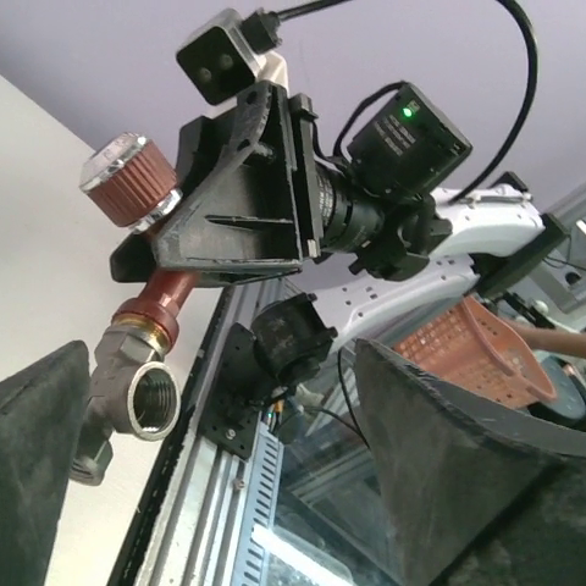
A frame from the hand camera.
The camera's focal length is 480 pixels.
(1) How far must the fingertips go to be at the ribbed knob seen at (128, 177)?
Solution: about 8.8 cm
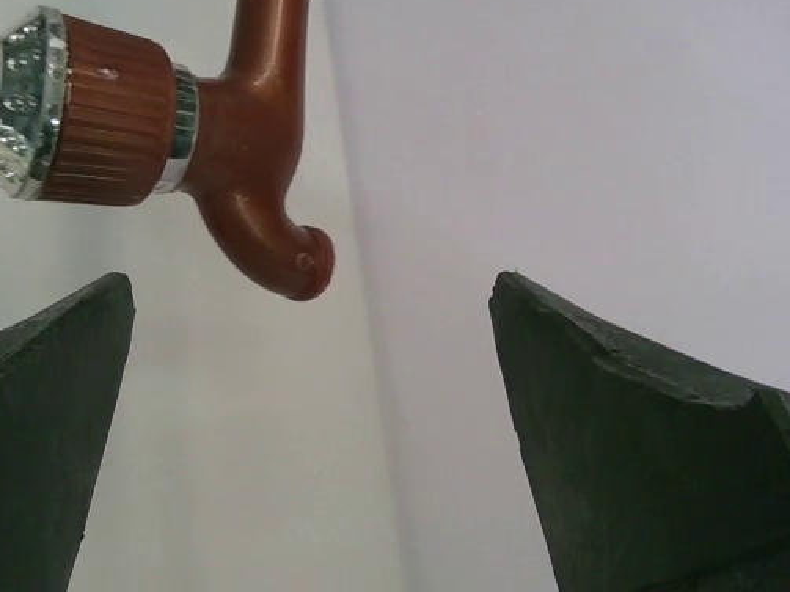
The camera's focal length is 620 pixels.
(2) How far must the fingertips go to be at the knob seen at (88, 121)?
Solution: about 6.3 cm
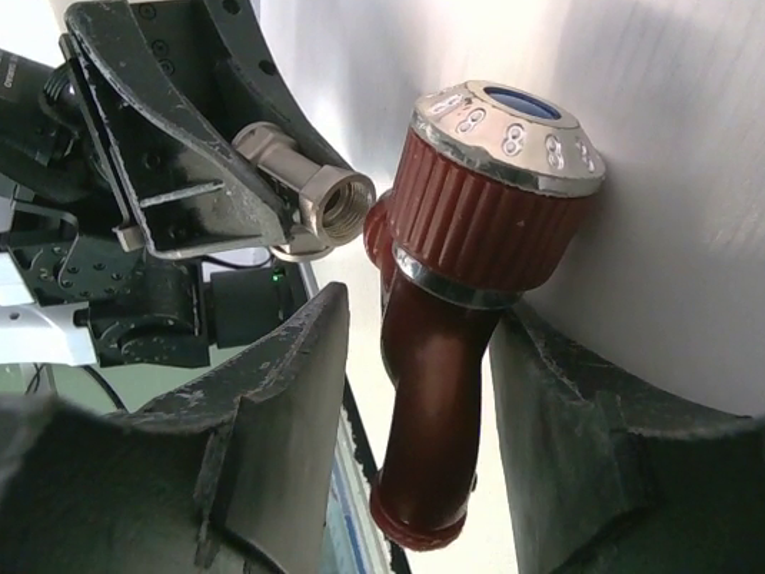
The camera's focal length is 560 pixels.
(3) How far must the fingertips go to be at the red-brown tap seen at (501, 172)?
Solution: about 6.5 cm
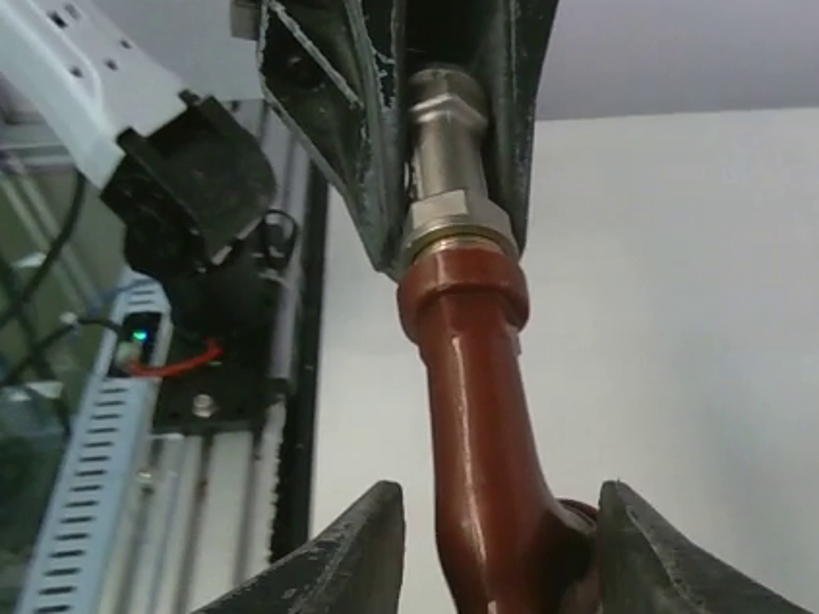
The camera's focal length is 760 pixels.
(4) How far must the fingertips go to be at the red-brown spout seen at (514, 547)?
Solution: about 2.5 cm
